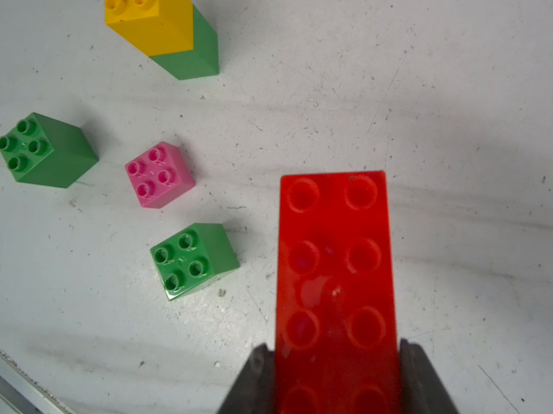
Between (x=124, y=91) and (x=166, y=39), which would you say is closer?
(x=166, y=39)

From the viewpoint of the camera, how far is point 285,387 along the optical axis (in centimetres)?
9.2

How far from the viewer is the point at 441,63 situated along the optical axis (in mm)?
225

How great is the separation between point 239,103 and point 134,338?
0.548 feet

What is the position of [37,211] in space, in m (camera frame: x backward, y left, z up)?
(-0.300, 0.173, 0.000)

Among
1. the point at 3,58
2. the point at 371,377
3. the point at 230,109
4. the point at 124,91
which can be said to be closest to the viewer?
the point at 371,377

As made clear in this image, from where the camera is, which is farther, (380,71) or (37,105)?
(37,105)

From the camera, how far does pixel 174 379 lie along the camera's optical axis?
10.35 inches

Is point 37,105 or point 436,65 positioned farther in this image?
point 37,105

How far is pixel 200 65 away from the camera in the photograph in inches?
9.95

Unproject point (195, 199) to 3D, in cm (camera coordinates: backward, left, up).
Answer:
(-26.7, 5.5, 0.6)

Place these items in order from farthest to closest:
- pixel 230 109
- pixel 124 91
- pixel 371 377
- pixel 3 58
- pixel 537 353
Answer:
pixel 3 58, pixel 124 91, pixel 230 109, pixel 537 353, pixel 371 377

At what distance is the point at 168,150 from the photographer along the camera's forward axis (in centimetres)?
25.4

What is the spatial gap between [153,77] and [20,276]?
16.5 centimetres

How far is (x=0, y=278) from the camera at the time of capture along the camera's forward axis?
0.997 feet

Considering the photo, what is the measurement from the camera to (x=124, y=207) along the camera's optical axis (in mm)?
281

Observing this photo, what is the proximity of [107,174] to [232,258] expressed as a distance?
116 mm

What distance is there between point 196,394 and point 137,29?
0.707 ft

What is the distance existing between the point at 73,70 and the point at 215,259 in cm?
19.4

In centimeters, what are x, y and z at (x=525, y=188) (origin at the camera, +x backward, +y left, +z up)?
(-20.7, -16.3, 1.1)

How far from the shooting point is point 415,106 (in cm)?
22.8

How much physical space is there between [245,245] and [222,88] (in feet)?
0.358

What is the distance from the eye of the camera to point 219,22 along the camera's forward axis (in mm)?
272
